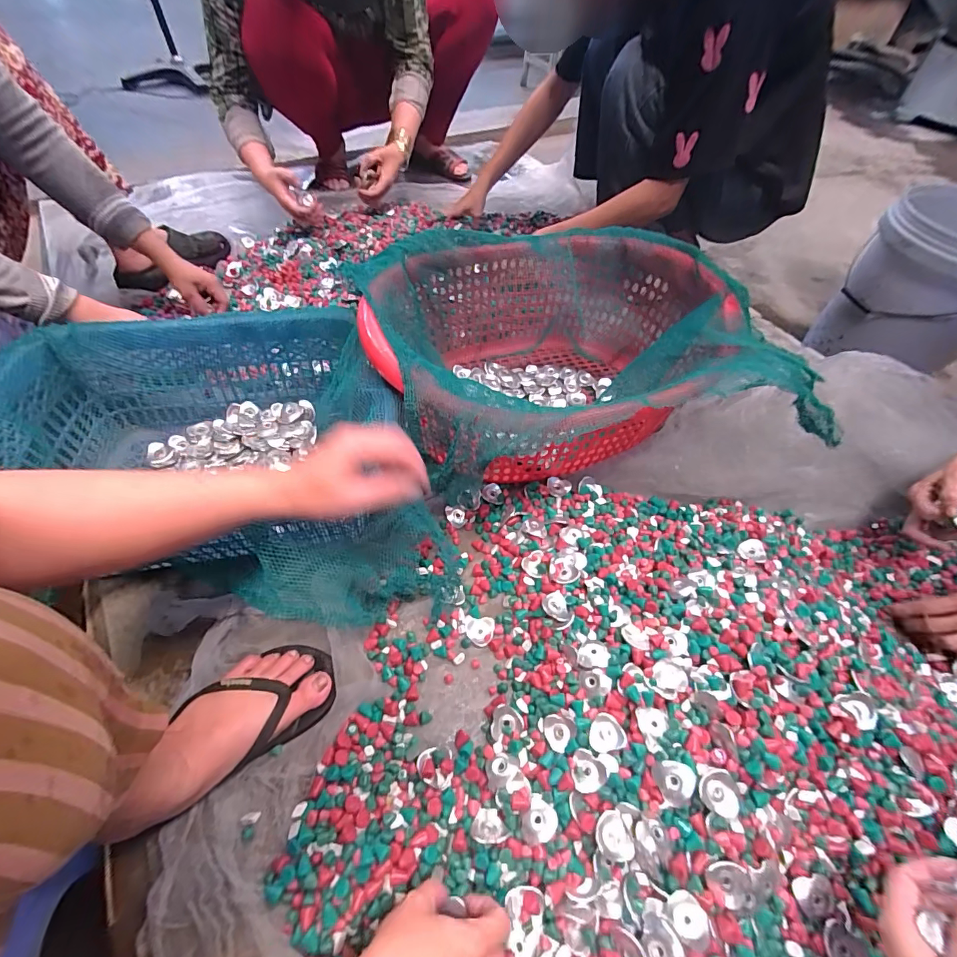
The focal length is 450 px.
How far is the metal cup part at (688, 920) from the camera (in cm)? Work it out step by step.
Edges: (674, 892), (706, 949)
True size ≈ 5.5 cm
Size in the image = √((706 - 674)² + (949 - 892)²) = 65 px
Distance = focal length × true size / size in the image = 450 × 5.5 / 65 = 38.1 cm
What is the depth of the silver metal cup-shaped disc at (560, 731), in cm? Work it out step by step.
Edges: (558, 713), (558, 753)
True size ≈ 4.2 cm
Size in the image = 753 - 713 = 40 px
Distance = focal length × true size / size in the image = 450 × 4.2 / 40 = 47.2 cm
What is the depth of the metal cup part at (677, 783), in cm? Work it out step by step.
Edges: (675, 760), (675, 806)
True size ≈ 4.4 cm
Size in the image = 806 - 760 = 46 px
Distance = focal length × true size / size in the image = 450 × 4.4 / 46 = 43.0 cm
